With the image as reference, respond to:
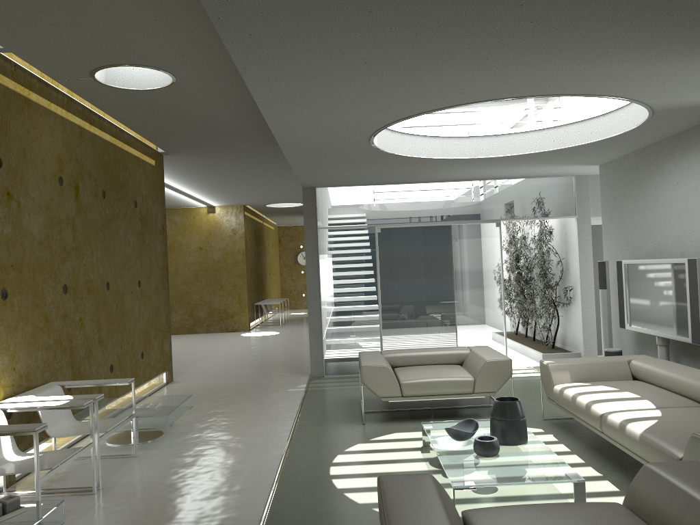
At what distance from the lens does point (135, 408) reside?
5181mm

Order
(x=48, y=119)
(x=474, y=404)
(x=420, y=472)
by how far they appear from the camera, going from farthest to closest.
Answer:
(x=474, y=404) → (x=48, y=119) → (x=420, y=472)

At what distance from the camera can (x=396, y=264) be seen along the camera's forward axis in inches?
339

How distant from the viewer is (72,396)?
4.51 m

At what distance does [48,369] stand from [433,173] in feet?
16.4

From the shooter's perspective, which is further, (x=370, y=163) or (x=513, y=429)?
(x=370, y=163)

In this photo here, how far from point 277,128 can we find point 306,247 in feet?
12.3

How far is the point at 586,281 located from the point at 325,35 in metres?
6.75

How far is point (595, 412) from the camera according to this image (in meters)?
4.45

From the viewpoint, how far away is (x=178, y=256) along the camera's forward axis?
15758mm

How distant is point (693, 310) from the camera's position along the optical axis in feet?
17.9

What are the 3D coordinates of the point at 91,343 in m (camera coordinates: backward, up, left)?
(-6.10, -0.82, 2.60)

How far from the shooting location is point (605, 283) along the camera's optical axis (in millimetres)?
7239

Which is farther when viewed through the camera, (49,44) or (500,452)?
(49,44)

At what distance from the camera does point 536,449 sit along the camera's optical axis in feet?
13.9

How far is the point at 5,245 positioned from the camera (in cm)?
464

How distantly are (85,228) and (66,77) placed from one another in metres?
1.52

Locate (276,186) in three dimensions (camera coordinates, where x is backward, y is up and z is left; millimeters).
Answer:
(-12739, 1587, 1544)

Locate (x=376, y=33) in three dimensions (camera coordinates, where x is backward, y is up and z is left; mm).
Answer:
(-3065, 1156, -133)

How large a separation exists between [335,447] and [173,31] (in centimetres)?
354

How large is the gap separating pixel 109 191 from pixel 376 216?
11.8 ft

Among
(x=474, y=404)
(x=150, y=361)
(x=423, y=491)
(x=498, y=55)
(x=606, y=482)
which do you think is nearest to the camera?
(x=423, y=491)

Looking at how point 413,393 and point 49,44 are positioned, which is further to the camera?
point 413,393
